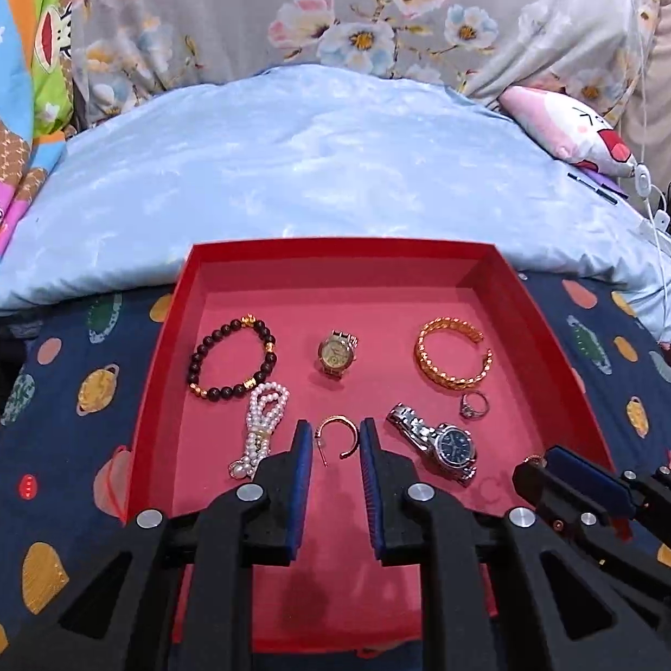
[request] Width across the gold watch located at x=337, y=353, please. (in meters) Format: JSON
[reply] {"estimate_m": 0.023}
[request] Is the pink plush pillow located at x=568, y=131 or is the red tray located at x=334, y=245 the farther one from the camera? Format: JSON
[reply] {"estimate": "pink plush pillow"}
[request] Need depth of the blue-dial silver watch located at x=443, y=447 from the camera. (in meters) Format: JSON
[reply] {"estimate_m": 0.165}
[request] Identify the one closer to the camera: the pale blue quilt located at x=306, y=169 or the gold watch located at x=337, y=353. Format: JSON
[reply] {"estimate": "gold watch"}
